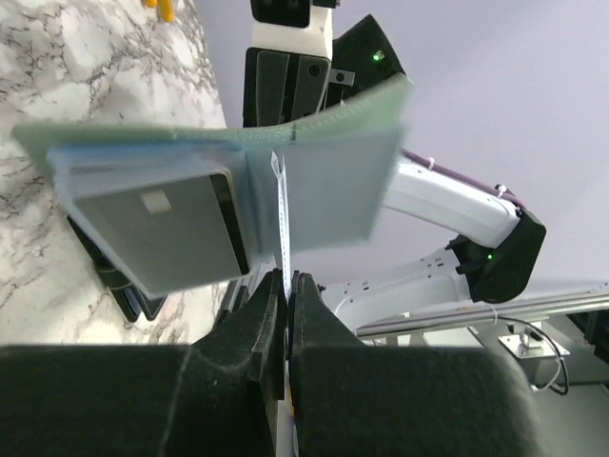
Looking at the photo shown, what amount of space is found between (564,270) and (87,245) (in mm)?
967

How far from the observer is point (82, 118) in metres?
0.275

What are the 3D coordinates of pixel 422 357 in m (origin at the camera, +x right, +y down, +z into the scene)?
(0.010, 0.011, 0.033)

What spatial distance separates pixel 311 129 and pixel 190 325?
336mm

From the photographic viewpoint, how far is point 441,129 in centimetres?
72.0

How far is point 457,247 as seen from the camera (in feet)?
1.610

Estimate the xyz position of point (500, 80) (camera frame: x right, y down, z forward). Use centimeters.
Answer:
(35.5, -28.1, 67.8)

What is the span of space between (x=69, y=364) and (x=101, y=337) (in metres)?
0.270

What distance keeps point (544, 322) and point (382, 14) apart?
0.784 meters

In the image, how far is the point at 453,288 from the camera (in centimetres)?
47.9

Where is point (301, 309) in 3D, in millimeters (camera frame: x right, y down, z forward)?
(-2, 20, 100)

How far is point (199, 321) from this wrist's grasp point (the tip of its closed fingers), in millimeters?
331

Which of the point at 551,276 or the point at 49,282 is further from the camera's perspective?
the point at 551,276

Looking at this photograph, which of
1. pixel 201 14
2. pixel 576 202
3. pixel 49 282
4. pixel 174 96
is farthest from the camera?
pixel 576 202

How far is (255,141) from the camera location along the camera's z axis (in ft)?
0.468

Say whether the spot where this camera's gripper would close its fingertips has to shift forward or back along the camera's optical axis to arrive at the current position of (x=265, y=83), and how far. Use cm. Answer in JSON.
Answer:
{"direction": "forward", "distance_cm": 10.7}

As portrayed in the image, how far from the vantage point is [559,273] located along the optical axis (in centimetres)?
86.2

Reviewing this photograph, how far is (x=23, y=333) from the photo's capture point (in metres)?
0.200

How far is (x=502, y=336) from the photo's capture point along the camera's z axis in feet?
3.122

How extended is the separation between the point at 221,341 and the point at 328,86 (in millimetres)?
241

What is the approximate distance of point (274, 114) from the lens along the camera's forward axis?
0.263m

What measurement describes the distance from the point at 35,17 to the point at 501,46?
0.691 m

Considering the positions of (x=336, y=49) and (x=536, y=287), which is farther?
(x=536, y=287)

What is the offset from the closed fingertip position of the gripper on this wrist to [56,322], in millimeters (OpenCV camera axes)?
(-146, 35, 75)

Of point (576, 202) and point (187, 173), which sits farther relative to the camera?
point (576, 202)

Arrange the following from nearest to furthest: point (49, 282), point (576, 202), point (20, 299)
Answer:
1. point (20, 299)
2. point (49, 282)
3. point (576, 202)

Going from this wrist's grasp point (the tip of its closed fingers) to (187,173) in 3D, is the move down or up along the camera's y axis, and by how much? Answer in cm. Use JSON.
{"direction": "up", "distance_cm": 4.0}
